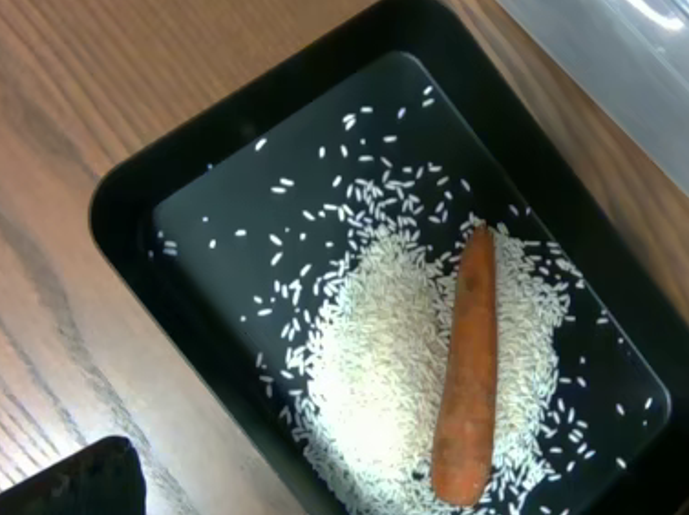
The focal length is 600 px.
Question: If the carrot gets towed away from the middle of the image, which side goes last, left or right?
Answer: Left

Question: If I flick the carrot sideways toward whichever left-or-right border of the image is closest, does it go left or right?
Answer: Right

